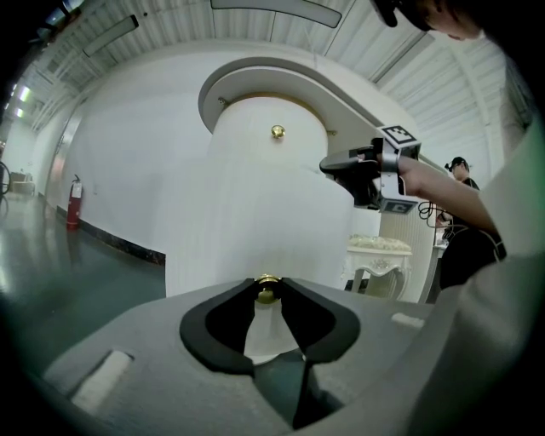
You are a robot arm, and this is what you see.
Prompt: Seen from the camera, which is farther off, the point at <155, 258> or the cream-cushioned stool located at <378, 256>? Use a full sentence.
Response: Comparing how far the point at <155, 258> and the cream-cushioned stool located at <378, 256> are from the camera, the farther is the point at <155, 258>.

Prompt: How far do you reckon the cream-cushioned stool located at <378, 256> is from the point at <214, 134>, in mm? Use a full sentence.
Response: A string stretched from the cream-cushioned stool located at <378, 256> to the point at <214, 134> would measure 566 mm.

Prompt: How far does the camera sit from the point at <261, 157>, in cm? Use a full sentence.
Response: From the lens, the point at <261, 157> is about 22.5 cm away.

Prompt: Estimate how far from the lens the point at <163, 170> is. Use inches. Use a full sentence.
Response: The distance from the camera to the point at <163, 170> is 25.6 in.

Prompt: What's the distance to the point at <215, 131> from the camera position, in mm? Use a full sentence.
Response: The point at <215, 131> has a depth from the camera of 283 mm.

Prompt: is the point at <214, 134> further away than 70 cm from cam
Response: No.

